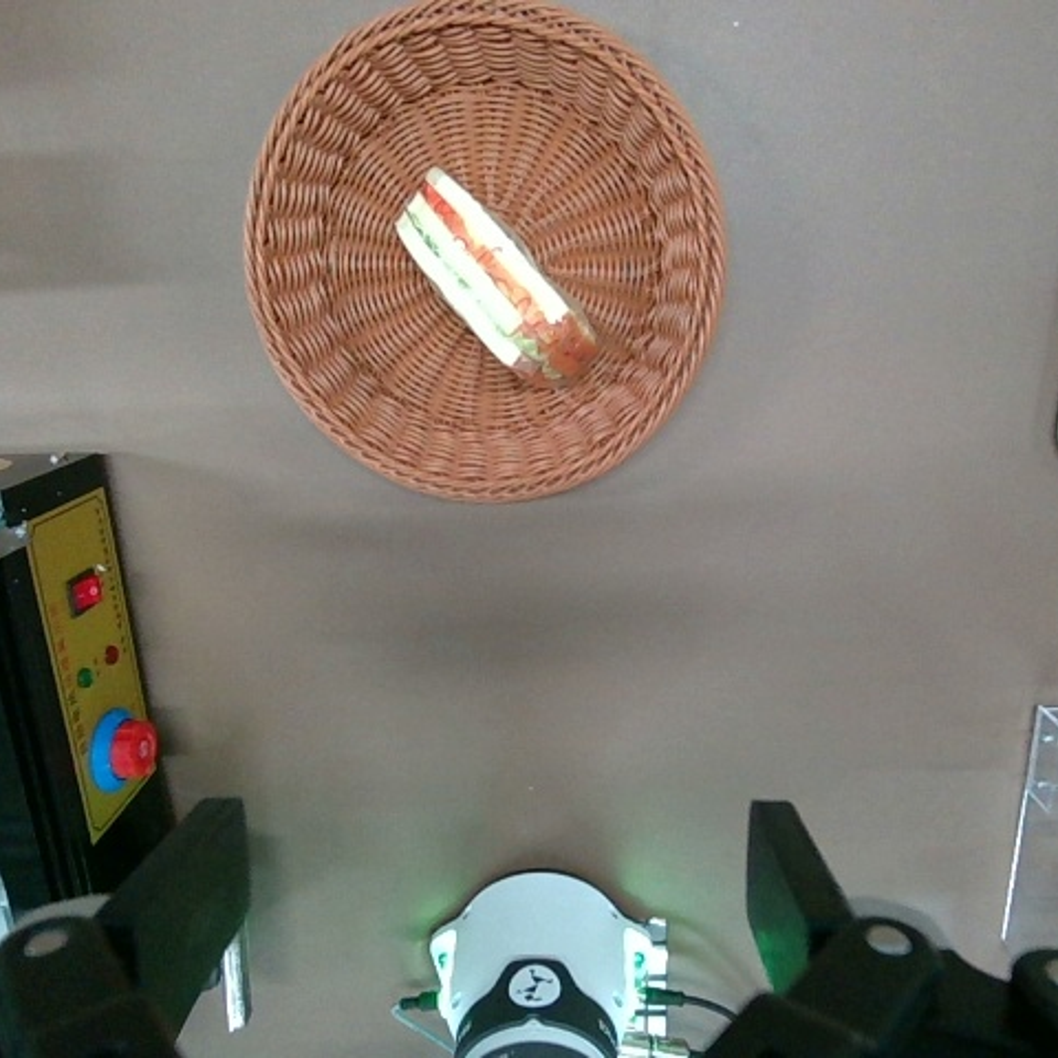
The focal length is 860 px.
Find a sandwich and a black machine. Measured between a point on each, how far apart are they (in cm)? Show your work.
Sandwich: pixel (497, 276), depth: about 47.9 cm
Black machine: pixel (45, 662), depth: about 53.0 cm
Difference across the image: about 36.4 cm
Depth difference = 53.0 - 47.9 = 5.1 cm
Straight-line distance = sqrt(difference across the image^2 + depth difference^2) = sqrt(36.4^2 + 5.1^2) = 36.8 cm
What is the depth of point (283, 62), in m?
0.534
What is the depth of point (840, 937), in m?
0.106
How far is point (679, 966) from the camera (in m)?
0.747
